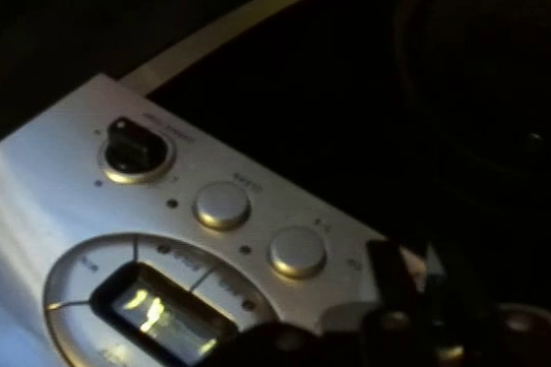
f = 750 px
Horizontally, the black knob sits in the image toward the left.
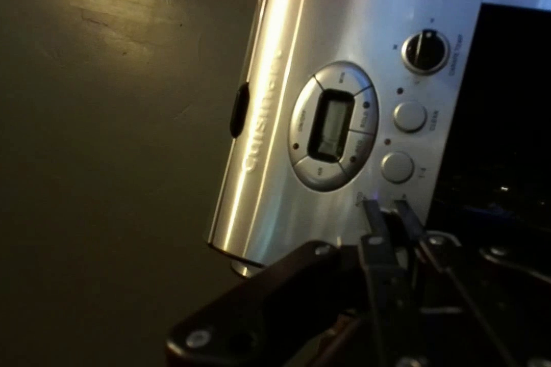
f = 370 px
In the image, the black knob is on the right.
